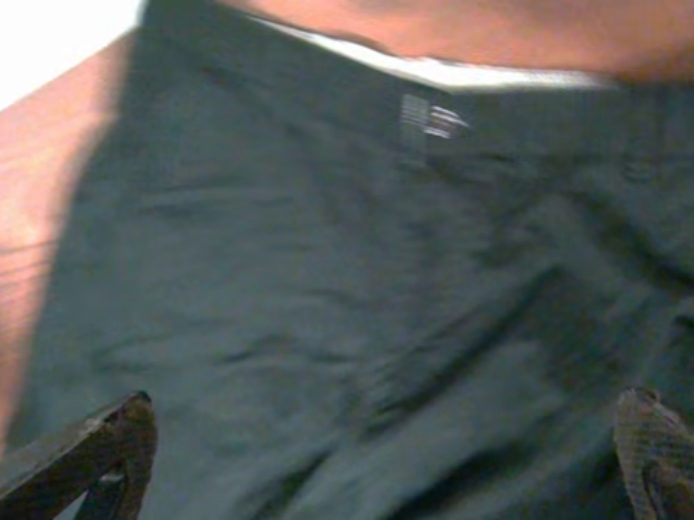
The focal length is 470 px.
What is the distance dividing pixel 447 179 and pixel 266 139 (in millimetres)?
133

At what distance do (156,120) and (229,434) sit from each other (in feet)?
0.81

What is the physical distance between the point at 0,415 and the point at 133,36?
1.186ft

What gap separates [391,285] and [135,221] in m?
0.22

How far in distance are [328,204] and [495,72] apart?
134mm

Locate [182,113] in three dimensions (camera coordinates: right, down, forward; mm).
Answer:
(-124, -112, 365)

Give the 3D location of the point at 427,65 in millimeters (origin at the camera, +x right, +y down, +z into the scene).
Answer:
(51, -123, 292)

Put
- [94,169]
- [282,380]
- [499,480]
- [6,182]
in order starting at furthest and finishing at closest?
[6,182] → [94,169] → [282,380] → [499,480]

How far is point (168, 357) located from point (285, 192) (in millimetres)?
163

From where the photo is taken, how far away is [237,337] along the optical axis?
0.35m

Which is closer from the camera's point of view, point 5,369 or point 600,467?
point 600,467

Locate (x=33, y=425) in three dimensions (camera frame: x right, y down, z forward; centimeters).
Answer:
(-27.9, 14.8, 43.8)

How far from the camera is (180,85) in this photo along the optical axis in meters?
0.36

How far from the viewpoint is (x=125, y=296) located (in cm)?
39.2

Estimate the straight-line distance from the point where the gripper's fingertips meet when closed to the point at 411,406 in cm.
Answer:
22.1

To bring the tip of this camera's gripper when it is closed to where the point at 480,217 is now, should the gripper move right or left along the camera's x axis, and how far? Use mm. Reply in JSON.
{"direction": "right", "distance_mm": 76}

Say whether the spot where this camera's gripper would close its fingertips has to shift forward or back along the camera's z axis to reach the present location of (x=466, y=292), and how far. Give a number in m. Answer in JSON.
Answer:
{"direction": "forward", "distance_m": 0.193}

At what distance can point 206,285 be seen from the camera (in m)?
0.36

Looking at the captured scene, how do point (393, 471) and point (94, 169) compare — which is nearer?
point (393, 471)

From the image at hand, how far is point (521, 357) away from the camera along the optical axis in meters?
0.28

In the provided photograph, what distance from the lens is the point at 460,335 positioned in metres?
0.29

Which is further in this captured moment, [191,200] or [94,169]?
[94,169]

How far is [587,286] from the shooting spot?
261mm

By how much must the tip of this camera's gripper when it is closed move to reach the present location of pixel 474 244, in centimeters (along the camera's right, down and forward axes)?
(7.3, -4.4, 19.0)

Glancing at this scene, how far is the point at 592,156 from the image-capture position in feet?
0.85

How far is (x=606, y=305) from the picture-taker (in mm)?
257

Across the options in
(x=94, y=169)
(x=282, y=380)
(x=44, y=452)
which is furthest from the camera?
(x=94, y=169)
